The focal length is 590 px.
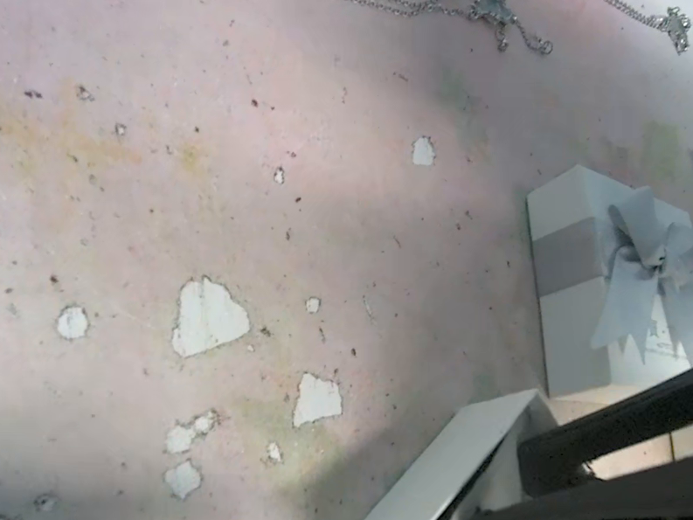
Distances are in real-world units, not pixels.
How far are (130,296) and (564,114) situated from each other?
202mm

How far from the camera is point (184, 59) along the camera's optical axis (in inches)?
6.41

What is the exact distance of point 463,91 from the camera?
0.227 meters

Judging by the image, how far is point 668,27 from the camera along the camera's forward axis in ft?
1.136

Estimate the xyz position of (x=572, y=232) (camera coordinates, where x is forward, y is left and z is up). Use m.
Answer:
(0.211, -0.079, 0.007)

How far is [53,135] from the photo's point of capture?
5.37 inches

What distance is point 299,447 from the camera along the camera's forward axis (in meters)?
0.144

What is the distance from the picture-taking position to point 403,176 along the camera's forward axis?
196 millimetres

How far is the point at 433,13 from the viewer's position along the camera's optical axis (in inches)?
9.07

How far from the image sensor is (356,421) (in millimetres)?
156

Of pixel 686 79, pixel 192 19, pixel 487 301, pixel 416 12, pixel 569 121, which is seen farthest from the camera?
pixel 686 79

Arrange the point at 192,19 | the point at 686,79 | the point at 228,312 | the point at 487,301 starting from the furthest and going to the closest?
1. the point at 686,79
2. the point at 487,301
3. the point at 192,19
4. the point at 228,312

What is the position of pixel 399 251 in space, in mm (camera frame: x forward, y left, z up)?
(185, -16, 1)

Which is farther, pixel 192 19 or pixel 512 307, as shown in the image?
pixel 512 307

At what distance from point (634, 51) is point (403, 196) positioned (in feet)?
0.636

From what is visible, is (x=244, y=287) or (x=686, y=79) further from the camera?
(x=686, y=79)

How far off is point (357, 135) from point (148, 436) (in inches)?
4.20

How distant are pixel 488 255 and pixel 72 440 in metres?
0.144

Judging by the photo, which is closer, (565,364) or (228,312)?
(228,312)

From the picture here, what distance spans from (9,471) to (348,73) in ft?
0.465

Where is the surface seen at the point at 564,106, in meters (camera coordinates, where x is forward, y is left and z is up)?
(0.265, -0.092, 0.058)

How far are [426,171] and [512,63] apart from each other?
0.252 ft

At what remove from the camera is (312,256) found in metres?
0.165
